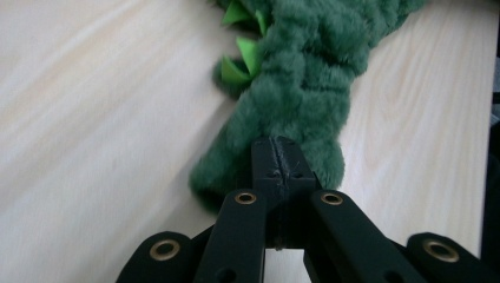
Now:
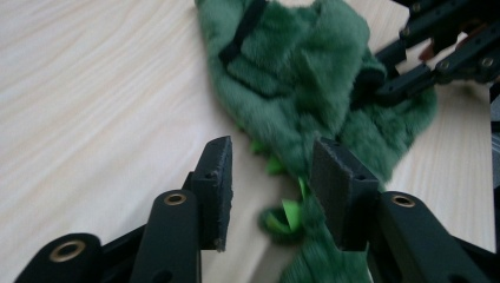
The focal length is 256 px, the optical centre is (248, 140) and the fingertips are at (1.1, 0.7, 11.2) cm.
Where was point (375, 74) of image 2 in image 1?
out of view
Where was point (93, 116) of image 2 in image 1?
out of view
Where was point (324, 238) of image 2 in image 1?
[280, 70]
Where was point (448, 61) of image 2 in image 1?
out of view
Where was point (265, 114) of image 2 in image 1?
out of view
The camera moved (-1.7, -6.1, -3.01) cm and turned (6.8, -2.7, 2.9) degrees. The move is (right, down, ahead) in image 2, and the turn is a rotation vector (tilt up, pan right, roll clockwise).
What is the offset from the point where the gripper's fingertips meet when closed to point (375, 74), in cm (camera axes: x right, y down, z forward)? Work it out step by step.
Same point in image 1: out of view, so can't triangulate
Depth ≈ 19.3 cm
Right of the camera = (x - centre x) * depth / focal length = (375 - 248) * 19.3 / 256 = 9.6 cm
Down from the camera = (y - centre y) * depth / focal length = (74 - 140) * 19.3 / 256 = -5.0 cm
Offset = (right, down, depth) - fingertips = (9.6, -5.0, 19.3) - (1.1, 0.7, 11.2) = (8.5, -5.7, 8.1) cm
Between the fingers? no
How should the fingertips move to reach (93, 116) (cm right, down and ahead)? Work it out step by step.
Same point in image 1: out of view, so can't triangulate
Depth ≈ 18.4 cm
Right of the camera = (x - centre x) * depth / focal length = (93 - 248) * 18.4 / 256 = -11.1 cm
Down from the camera = (y - centre y) * depth / focal length = (116 - 140) * 18.4 / 256 = -1.7 cm
Offset = (right, down, depth) - fingertips = (-11.1, -1.7, 18.4) - (1.1, 0.7, 11.2) = (-12.2, -2.4, 7.2) cm
Between the fingers? no
